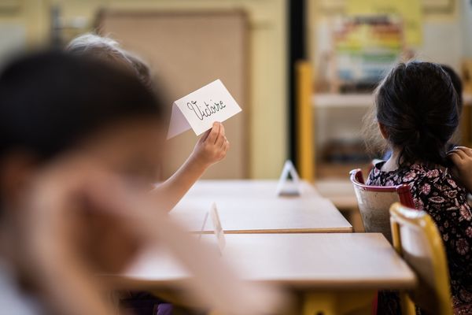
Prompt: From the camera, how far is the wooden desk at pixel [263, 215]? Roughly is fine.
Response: I'd say 2.3 meters.

